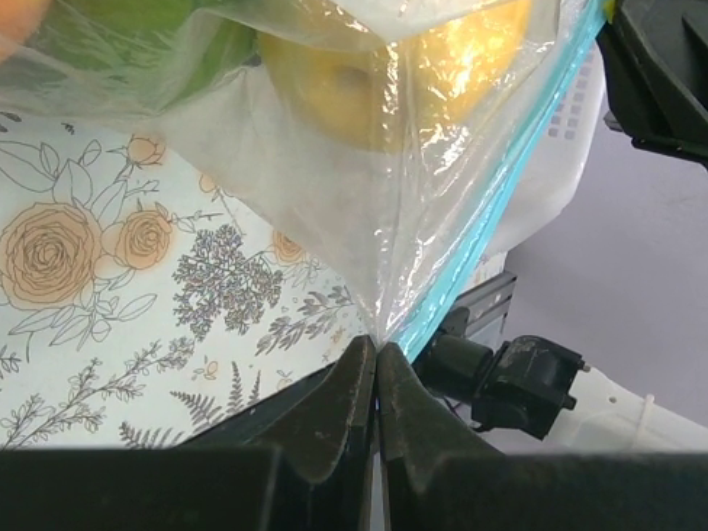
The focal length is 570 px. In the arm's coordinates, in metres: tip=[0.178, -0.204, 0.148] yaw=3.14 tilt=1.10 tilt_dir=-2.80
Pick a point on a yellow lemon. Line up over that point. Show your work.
Yellow lemon: pixel (392, 60)
Where the gripper would land: (50, 236)
Error right in the picture ≈ 0.017 m
Error up in the picture ≈ 0.069 m
Picture right, in the arm's axes = (cos(yaw), sin(yaw)) = (cos(3.14), sin(3.14)) = (-1.000, 0.002)
Picture up, in the arm's axes = (-sin(yaw), cos(yaw)) = (-0.002, -1.000)
Move = error right × picture right + error up × picture up = 0.017 × (-1.000, 0.002) + 0.069 × (-0.002, -1.000) = (-0.017, -0.069) m
New position = tip + move = (0.178, -0.204) + (-0.017, -0.069) = (0.161, -0.273) m
Length of the move = √((-0.017)² + (-0.069)²) = 0.071 m
Lined up before moving (within 0.02 m)? 0.071 ≥ 0.02, so no
